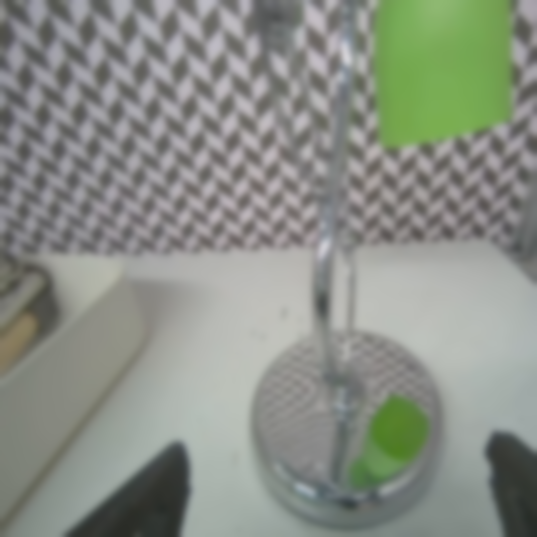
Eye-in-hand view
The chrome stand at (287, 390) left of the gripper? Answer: yes
